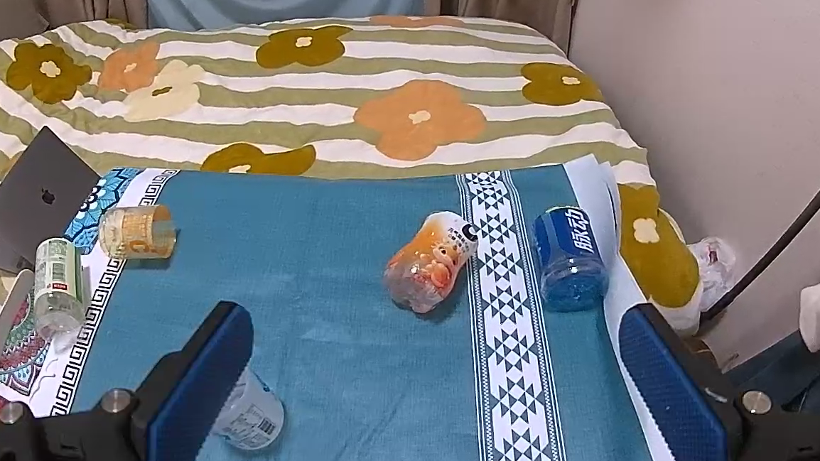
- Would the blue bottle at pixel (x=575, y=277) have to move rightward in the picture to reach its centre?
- No
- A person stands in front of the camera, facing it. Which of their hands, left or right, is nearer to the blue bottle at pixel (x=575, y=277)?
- Left
